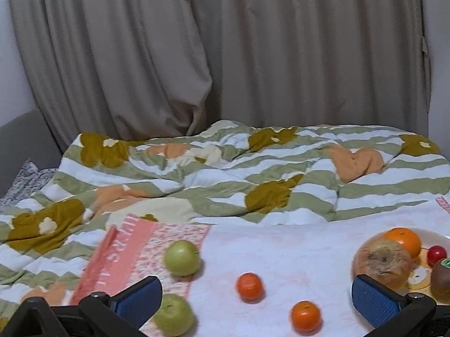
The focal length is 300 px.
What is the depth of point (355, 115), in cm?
149.7
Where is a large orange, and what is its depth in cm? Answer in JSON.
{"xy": [250, 287], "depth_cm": 37.4}
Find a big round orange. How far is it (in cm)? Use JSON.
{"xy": [410, 239], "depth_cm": 37.1}
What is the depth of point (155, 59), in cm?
122.6
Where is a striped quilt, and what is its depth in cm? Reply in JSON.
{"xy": [234, 173], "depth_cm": 108.2}
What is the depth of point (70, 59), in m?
1.22
